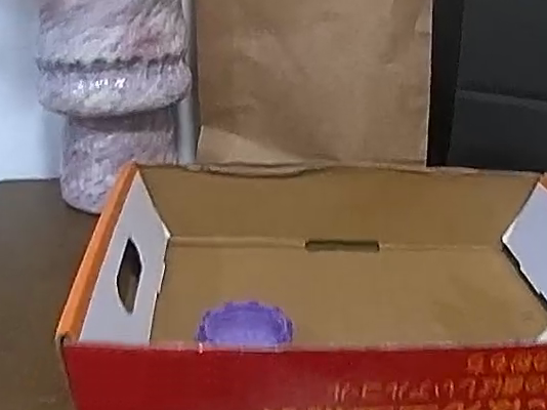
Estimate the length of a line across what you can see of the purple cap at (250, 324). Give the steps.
Real span ≈ 5.3 cm
Endpoints: (198, 324), (292, 324)
Apparent span = 292 - 198 = 94 px
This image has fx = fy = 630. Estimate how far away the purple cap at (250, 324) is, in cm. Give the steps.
Depth = focal length × real span / apparent span = 630 × 5.3 / 94 = 35.5 cm
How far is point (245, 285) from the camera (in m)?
0.433
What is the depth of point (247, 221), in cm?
47.4
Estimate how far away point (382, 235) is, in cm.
48.1
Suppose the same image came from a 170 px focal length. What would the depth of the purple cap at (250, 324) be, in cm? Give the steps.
Depth = focal length × real span / apparent span = 170 × 5.3 / 94 = 9.6 cm
